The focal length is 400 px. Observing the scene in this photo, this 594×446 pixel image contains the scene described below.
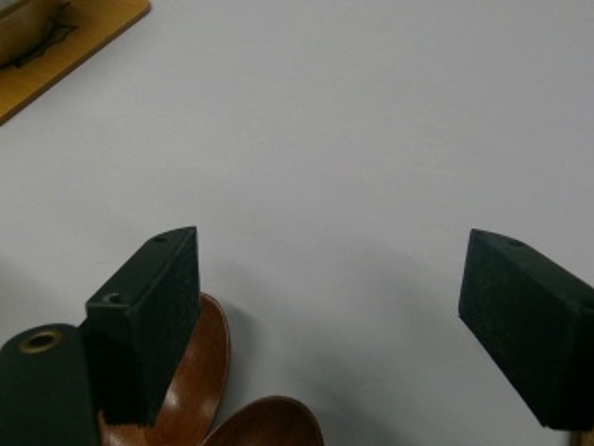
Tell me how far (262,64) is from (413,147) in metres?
0.102

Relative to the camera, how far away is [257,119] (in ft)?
0.692

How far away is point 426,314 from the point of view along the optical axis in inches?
6.00

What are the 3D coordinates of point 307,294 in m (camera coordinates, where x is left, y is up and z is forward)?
(-0.004, -0.028, 0.159)

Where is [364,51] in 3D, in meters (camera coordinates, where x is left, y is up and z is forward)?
(-0.040, 0.101, 0.238)

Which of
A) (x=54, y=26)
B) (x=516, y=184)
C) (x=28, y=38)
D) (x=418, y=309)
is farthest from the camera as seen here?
(x=54, y=26)

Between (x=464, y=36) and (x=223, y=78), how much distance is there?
14.6 cm

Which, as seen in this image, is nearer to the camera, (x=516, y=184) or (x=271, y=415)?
(x=271, y=415)

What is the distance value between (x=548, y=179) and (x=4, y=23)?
281 millimetres

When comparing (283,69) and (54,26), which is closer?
(283,69)

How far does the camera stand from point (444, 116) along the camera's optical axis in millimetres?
207

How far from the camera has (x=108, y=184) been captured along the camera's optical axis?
19.2cm

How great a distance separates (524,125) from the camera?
20.1 centimetres

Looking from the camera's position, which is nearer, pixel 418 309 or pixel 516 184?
pixel 418 309

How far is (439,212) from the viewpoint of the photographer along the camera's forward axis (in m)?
0.176

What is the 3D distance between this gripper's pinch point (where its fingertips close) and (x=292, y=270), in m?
0.054

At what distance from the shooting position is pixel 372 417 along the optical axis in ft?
0.443

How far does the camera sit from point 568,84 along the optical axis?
215 millimetres

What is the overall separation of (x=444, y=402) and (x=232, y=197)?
118mm

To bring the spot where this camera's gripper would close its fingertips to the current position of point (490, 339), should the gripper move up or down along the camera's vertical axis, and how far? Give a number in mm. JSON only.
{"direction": "down", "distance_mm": 17}

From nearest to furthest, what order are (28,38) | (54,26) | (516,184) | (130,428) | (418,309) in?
(130,428) → (418,309) → (516,184) → (28,38) → (54,26)

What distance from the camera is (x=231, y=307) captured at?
158 millimetres

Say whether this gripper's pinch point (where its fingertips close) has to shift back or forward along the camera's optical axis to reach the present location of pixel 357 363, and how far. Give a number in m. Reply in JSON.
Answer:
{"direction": "forward", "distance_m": 0.032}

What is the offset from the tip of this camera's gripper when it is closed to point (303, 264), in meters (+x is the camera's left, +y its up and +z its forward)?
(0.005, -0.011, 0.053)

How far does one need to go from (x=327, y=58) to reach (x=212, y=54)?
0.069 metres

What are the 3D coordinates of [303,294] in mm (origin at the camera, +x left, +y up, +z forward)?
(-3, -28, 159)

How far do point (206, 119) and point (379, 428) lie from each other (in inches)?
6.46
